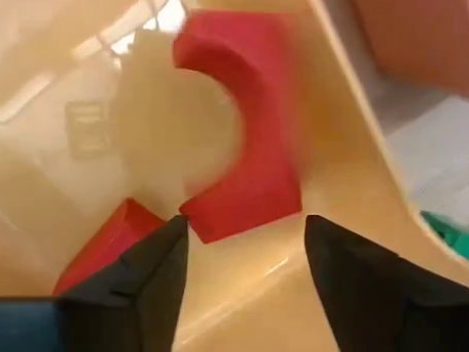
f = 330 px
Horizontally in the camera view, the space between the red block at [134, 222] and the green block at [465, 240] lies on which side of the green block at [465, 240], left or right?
left
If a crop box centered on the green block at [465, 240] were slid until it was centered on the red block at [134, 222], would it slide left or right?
left
